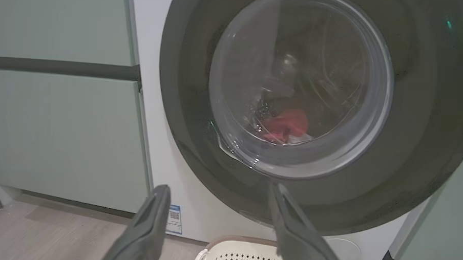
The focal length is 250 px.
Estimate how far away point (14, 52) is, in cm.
56.1
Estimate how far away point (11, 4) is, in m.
0.504
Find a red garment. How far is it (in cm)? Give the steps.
Location: (286, 125)
Endpoints: (262, 137), (306, 117)
Size in the image = sqrt((306 - 262)**2 + (137 - 117)**2) = 48 px
Real size ~ 9.9 cm
Distance from the camera = focal length * real size / size in the image = 250 * 9.9 / 48 = 51.6 cm
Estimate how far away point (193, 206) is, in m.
0.680
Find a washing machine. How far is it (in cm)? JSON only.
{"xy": [317, 83], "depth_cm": 47.4}
